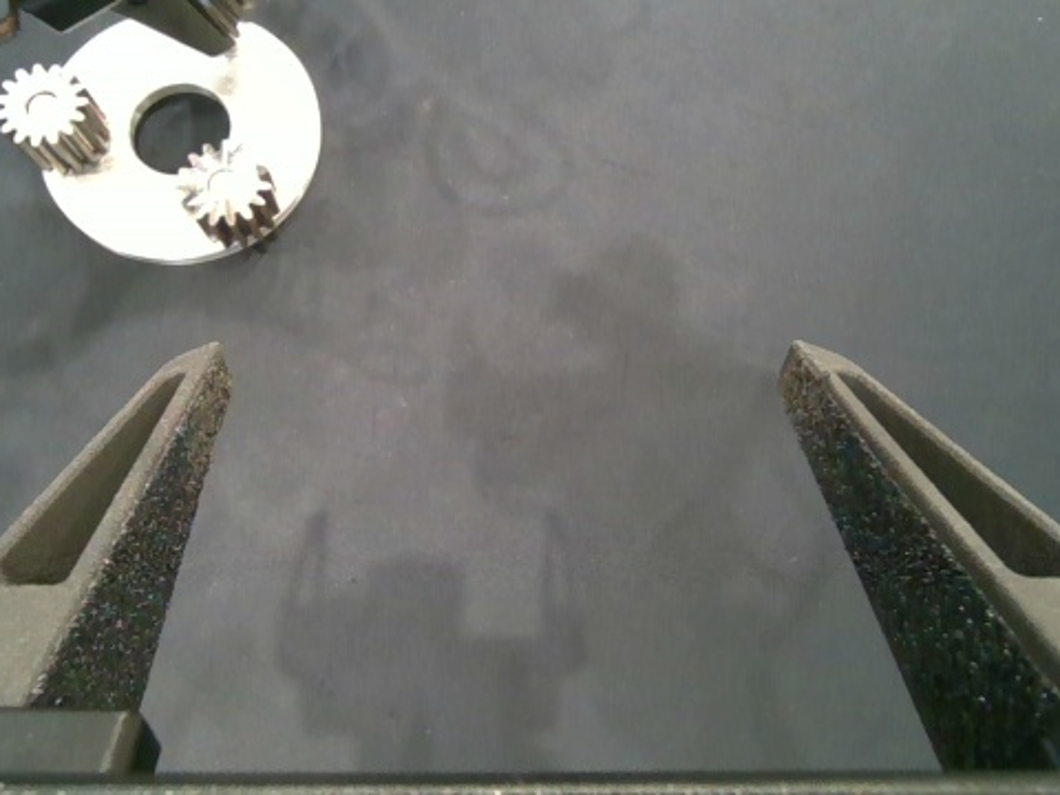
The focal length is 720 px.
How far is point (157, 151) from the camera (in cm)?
36.0
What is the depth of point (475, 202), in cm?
36.0
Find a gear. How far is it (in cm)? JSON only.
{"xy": [47, 113], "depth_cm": 33.2}
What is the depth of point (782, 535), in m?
0.330
